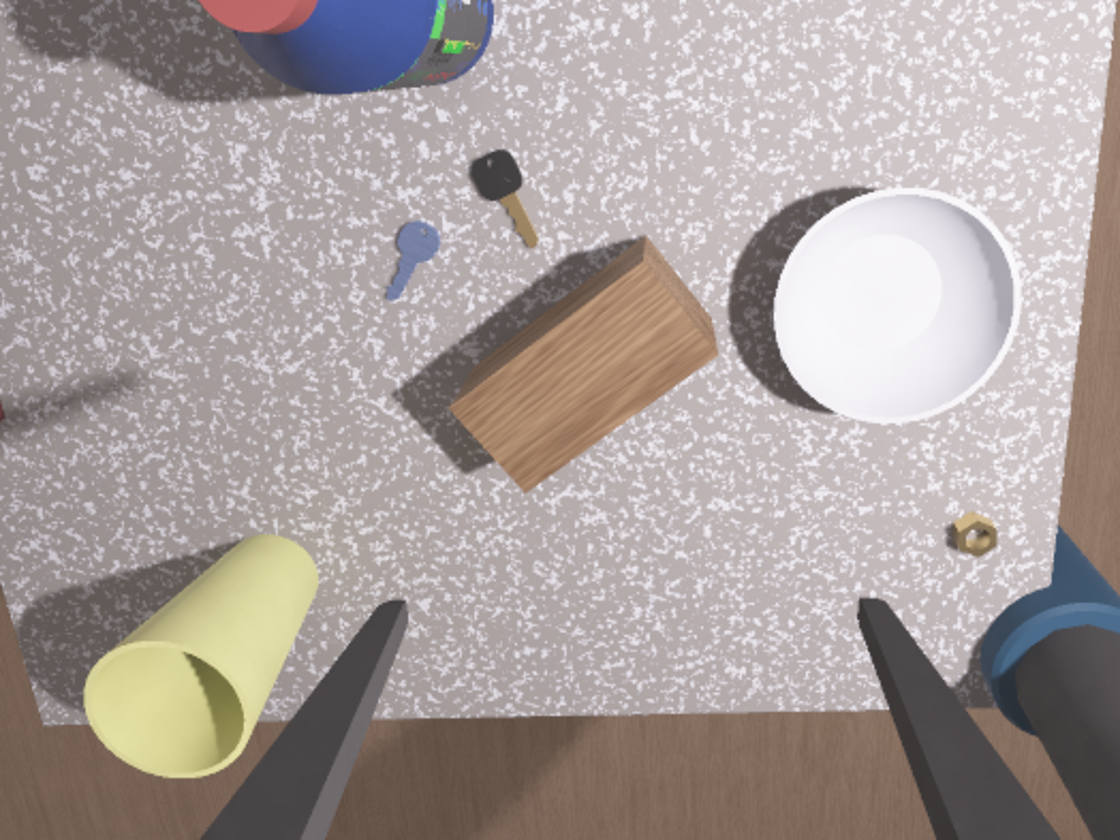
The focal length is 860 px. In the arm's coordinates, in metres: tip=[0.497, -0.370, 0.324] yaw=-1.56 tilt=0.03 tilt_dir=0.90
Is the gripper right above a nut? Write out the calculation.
Nut: at (975, 543)
Going straight down, the gripper lands at: (655, 225)
Error right in the image ~ 0.171 m
Error up in the image ~ -0.171 m
Image right, in the arm's axes = (cos(yaw), sin(yaw)) = (cos(-1.56), sin(-1.56)) = (0.011, -1.000)
Image up, in the arm's axes = (-sin(yaw), cos(yaw)) = (1.000, 0.011)
Move = error right * image right + error up * image up = 0.171 * (0.011, -1.000) + (-0.171) * (1.000, 0.011) = (-0.169, -0.173) m
Goal = tip + move = (0.497, -0.370) + (-0.169, -0.173) = (0.328, -0.543) m
Length of the move = sqrt((-0.169)**2 + (-0.173)**2) = 0.242 m
Lined up (within 0.02 m)? 0.242 >= 0.02, so no
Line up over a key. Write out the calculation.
Key: at (505, 189)
Going straight down, the gripper lands at: (655, 225)
Error right in the image ~ -0.072 m
Error up in the image ~ 0.018 m
Image right, in the arm's axes = (cos(yaw), sin(yaw)) = (cos(-1.56), sin(-1.56)) = (0.011, -1.000)
Image up, in the arm's axes = (-sin(yaw), cos(yaw)) = (1.000, 0.011)
Move = error right * image right + error up * image up = -0.072 * (0.011, -1.000) + 0.018 * (1.000, 0.011) = (0.017, 0.072) m
Goal = tip + move = (0.497, -0.370) + (0.017, 0.072) = (0.514, -0.298) m
Length of the move = sqrt(0.017**2 + 0.072**2) = 0.074 m
Lined up before moving (within 0.02 m)? 0.074 >= 0.02, so no
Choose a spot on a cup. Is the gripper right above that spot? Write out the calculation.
Cup: at (180, 691)
Going straight down, the gripper lands at: (655, 225)
Error right in the image ~ -0.231 m
Error up in the image ~ -0.221 m
Image right, in the arm's axes = (cos(yaw), sin(yaw)) = (cos(-1.56), sin(-1.56)) = (0.011, -1.000)
Image up, in the arm's axes = (-sin(yaw), cos(yaw)) = (1.000, 0.011)
Move = error right * image right + error up * image up = -0.231 * (0.011, -1.000) + (-0.221) * (1.000, 0.011) = (-0.224, 0.229) m
Goal = tip + move = (0.497, -0.370) + (-0.224, 0.229) = (0.273, -0.141) m
Length of the move = sqrt((-0.224)**2 + 0.229**2) = 0.320 m
Lined up (within 0.02 m)? 0.320 >= 0.02, so no
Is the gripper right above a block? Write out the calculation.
Block: at (586, 366)
Going straight down, the gripper lands at: (655, 225)
Error right in the image ~ -0.030 m
Error up in the image ~ -0.053 m
Image right, in the arm's axes = (cos(yaw), sin(yaw)) = (cos(-1.56), sin(-1.56)) = (0.011, -1.000)
Image up, in the arm's axes = (-sin(yaw), cos(yaw)) = (1.000, 0.011)
Move = error right * image right + error up * image up = -0.030 * (0.011, -1.000) + (-0.053) * (1.000, 0.011) = (-0.053, 0.029) m
Goal = tip + move = (0.497, -0.370) + (-0.053, 0.029) = (0.444, -0.341) m
Length of the move = sqrt((-0.053)**2 + 0.029**2) = 0.060 m
Lined up (within 0.02 m)? 0.060 >= 0.02, so no
